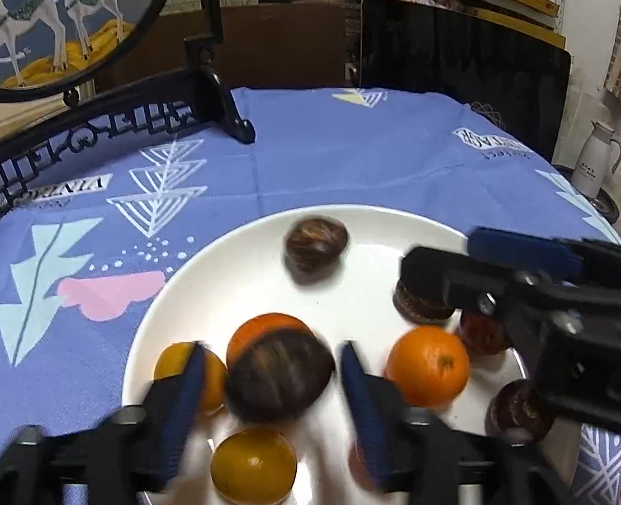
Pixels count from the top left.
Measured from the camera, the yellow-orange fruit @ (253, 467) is 11.3cm away.
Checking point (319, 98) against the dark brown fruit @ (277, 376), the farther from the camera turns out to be point (319, 98).
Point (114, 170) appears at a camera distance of 35.2cm.
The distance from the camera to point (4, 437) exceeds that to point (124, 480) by 7.6cm.
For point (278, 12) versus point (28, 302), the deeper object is point (278, 12).
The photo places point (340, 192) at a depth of 32.8cm.
